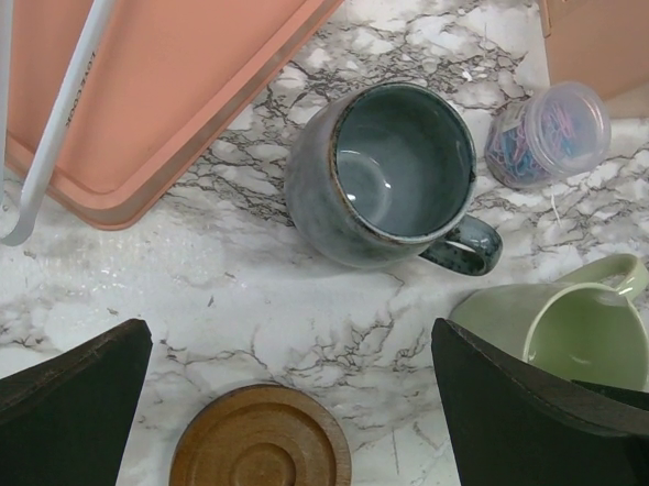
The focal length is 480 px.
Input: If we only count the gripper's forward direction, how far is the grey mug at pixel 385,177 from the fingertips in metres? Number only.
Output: 0.163
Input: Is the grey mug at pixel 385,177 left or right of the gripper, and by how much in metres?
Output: 0.056 right
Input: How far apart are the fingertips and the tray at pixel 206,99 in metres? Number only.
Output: 0.176
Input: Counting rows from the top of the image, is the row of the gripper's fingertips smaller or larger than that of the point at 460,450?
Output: smaller
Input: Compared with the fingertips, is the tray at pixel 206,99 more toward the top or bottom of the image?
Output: top
